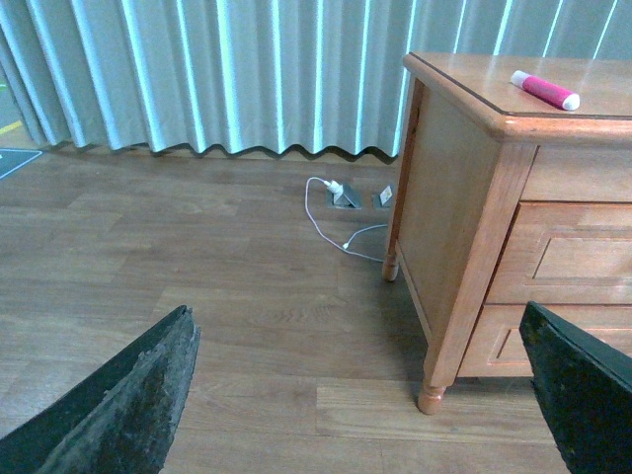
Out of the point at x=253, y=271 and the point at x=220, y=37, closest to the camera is the point at x=253, y=271.
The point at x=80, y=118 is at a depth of 150.9 cm.
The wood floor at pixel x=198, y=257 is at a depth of 103.6 cm.
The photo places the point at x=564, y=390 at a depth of 8.3 cm.
